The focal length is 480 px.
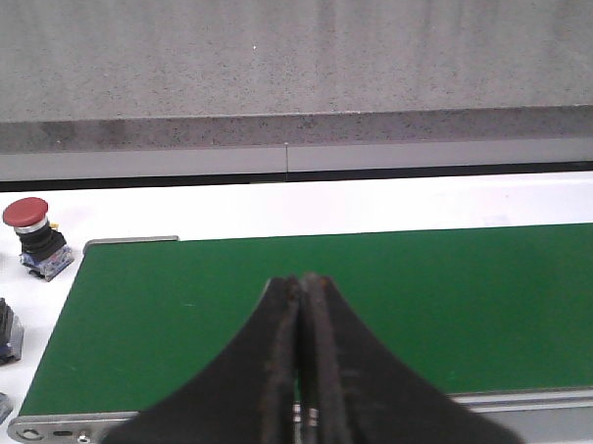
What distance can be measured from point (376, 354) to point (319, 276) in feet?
0.112

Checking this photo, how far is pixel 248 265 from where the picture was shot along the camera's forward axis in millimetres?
391

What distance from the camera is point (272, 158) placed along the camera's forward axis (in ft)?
1.875

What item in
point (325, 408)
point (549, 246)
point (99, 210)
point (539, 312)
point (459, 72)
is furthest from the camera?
point (459, 72)

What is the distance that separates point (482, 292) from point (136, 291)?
0.262m

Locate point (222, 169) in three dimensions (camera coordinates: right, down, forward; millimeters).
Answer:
(-89, -64, 582)

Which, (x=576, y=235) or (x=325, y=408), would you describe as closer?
(x=325, y=408)

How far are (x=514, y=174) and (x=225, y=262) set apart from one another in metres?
0.385

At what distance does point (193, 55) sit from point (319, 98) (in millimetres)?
207

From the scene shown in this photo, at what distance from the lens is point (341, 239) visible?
1.346ft

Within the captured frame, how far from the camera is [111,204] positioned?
559 mm

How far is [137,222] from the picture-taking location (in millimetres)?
535

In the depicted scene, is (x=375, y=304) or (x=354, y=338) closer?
(x=354, y=338)

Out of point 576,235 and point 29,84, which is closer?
point 576,235

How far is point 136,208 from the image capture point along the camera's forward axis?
0.553 meters

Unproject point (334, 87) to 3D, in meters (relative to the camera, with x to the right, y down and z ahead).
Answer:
(0.045, -0.159, 0.564)

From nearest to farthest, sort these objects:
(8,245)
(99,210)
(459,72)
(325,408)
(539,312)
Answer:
1. (325,408)
2. (539,312)
3. (8,245)
4. (99,210)
5. (459,72)

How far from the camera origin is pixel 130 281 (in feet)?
1.249

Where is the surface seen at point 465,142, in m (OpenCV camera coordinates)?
(0.198, -0.093, 0.561)

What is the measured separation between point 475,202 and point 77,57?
54.2 centimetres

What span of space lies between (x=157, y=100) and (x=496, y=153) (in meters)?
0.404

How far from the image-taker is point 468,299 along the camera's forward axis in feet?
1.178

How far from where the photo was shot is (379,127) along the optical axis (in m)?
0.537
